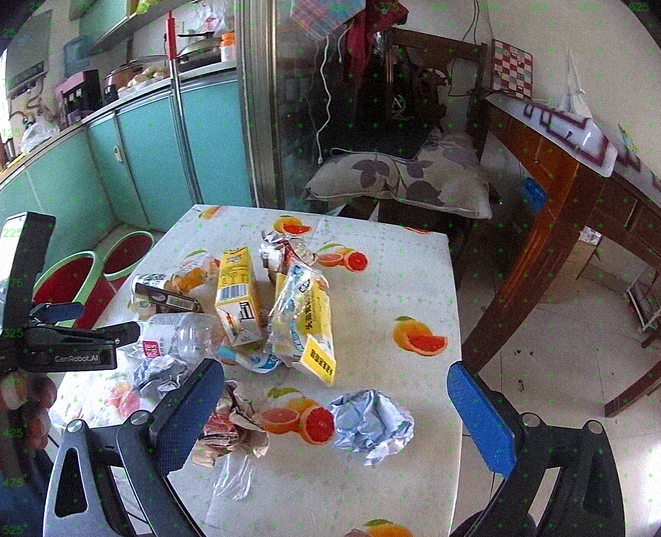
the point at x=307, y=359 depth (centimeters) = 23
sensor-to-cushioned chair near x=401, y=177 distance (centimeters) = 65
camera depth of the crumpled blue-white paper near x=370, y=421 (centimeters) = 19
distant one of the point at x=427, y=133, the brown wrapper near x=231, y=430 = point at x=427, y=133
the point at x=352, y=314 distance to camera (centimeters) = 34
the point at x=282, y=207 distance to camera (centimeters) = 61
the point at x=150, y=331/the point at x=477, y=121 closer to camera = point at x=150, y=331
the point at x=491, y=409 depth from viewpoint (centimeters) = 7
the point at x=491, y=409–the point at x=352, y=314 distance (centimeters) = 28
